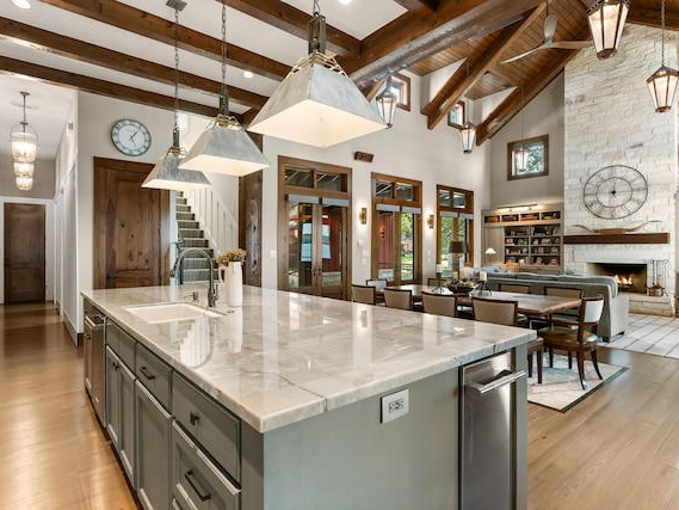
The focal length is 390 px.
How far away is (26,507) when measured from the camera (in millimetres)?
2080

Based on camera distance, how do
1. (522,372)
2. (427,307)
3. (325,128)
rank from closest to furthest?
(522,372) < (325,128) < (427,307)

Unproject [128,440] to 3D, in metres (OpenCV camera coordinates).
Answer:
(-1.15, 1.00, 2.10)

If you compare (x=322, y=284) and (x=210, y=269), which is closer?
(x=210, y=269)

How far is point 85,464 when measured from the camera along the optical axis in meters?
2.50

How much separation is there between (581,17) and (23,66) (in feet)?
32.1

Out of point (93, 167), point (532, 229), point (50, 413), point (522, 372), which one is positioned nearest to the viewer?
point (522, 372)

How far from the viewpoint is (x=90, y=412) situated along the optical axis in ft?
10.7

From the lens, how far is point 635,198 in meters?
8.75

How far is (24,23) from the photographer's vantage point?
3.82m

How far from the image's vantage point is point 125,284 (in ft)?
18.6

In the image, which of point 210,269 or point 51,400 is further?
point 51,400

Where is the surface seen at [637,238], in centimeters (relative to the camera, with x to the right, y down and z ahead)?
(636, -36, 860)

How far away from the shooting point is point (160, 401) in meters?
1.63

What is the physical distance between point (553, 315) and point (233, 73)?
542cm

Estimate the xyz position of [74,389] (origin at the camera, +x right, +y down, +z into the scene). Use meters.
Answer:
(-2.58, 1.31, 3.76)

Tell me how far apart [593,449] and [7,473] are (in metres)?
3.81

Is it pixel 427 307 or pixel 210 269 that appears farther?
pixel 427 307

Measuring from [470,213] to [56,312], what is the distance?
10225mm

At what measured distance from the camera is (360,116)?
1.93 meters

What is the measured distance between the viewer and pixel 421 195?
30.3ft

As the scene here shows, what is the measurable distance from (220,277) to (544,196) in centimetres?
1014

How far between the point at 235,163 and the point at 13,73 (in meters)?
3.85
